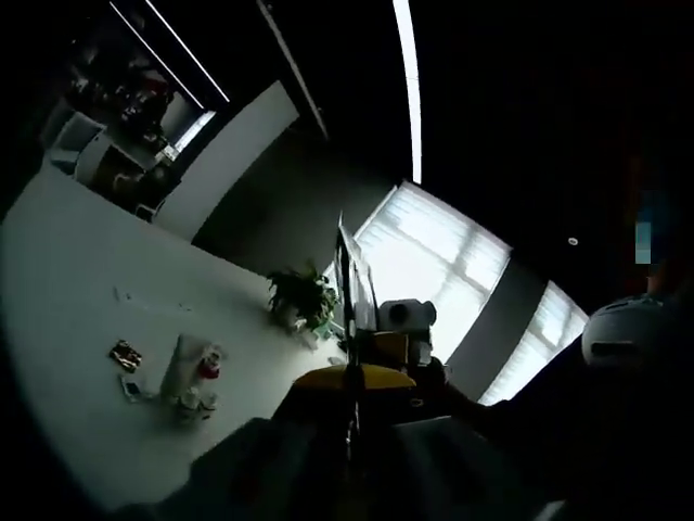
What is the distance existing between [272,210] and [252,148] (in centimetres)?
97.3

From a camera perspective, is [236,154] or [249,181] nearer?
[236,154]

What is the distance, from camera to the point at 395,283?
102.49 inches

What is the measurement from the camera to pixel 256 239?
308.9 centimetres

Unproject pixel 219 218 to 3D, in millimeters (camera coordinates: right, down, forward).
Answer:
(-2228, -705, 3371)

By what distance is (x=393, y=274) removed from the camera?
103.96 inches

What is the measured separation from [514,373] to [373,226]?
2579mm

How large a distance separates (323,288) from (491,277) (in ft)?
6.953

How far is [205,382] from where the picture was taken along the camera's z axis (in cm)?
28.7

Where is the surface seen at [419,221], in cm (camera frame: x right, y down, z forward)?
(84.9, -48.1, 275.1)

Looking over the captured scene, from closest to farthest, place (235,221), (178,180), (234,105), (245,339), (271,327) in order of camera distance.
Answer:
(245,339) → (271,327) → (178,180) → (234,105) → (235,221)

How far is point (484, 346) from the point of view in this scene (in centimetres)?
208.7

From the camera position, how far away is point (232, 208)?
11.039ft

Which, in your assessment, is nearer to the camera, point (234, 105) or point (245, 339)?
point (245, 339)

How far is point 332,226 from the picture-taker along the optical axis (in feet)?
9.549

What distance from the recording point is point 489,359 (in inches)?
79.77

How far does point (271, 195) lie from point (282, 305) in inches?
103.95

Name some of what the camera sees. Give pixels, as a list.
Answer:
- thin flat sheet (351,282)
